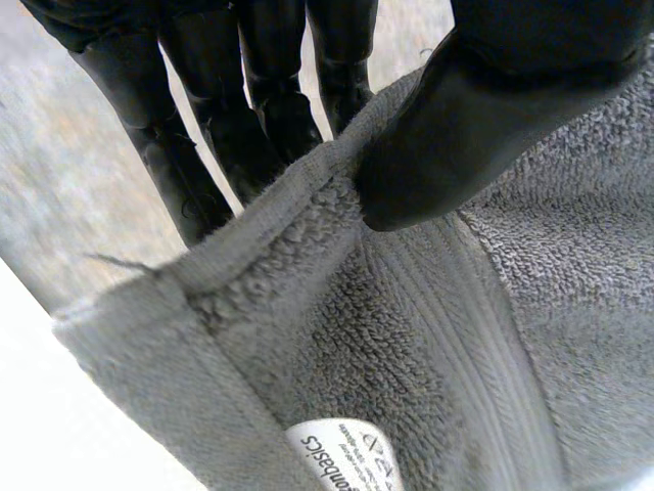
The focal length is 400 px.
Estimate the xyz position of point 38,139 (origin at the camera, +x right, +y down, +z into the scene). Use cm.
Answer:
(-40.4, -15.3, 55.5)

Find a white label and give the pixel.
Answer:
[342, 460]

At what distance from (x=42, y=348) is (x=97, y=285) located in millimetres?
110

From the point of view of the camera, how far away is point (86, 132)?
1.863ft

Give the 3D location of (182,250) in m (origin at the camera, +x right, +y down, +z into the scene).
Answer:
(-0.230, 0.002, 0.634)

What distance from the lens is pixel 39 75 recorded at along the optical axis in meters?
0.54

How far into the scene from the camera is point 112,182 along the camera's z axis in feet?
1.93

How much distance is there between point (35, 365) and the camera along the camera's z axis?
0.52 meters

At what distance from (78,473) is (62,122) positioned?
458 millimetres

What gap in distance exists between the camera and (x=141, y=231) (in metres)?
0.61

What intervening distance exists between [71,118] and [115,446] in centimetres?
46.3

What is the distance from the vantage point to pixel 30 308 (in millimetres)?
569

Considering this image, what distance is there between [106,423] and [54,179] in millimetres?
356

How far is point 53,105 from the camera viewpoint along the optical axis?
55.2 centimetres

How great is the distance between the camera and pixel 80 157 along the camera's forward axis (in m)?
0.57
